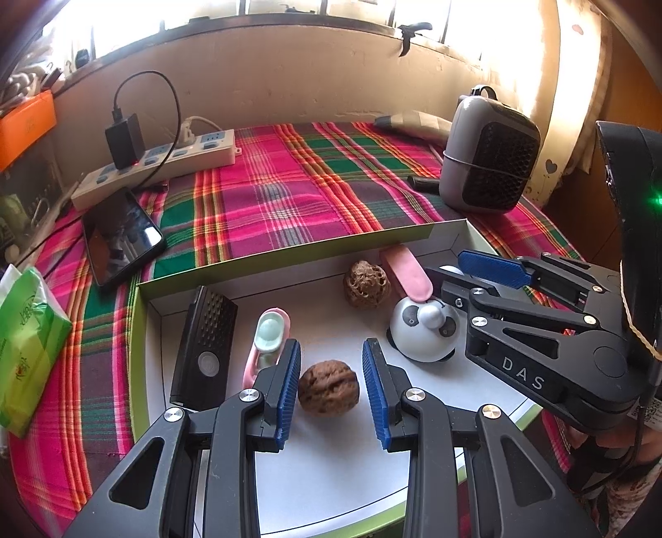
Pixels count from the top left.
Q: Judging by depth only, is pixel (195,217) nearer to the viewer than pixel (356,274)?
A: no
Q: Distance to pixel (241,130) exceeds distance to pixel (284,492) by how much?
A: approximately 0.255 m
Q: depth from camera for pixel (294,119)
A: approximately 0.407 m
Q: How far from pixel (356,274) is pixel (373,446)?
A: approximately 0.098 m
